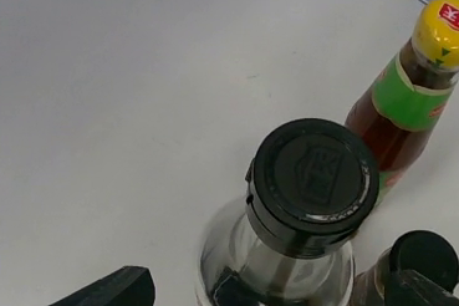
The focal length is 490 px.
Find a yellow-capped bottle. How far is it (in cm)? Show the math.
Pixel: (396, 115)
Edges: (383, 70), (441, 112)
Size in pixels = √((441 - 383)² + (112 - 70)²) = 72 px
Real size ≈ 3.7 cm
Distance = focal length · real size / size in pixels = 490 · 3.7 / 72 = 25.2 cm
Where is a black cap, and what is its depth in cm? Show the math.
Pixel: (312, 174)
Edges: (270, 245), (347, 129)
Size in pixels = √((347 - 270)² + (245 - 129)²) = 139 px
Real size ≈ 3.4 cm
Distance = focal length · real size / size in pixels = 490 · 3.4 / 139 = 12.0 cm
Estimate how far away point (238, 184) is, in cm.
37.8
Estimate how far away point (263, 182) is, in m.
0.112
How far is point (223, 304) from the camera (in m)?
0.180
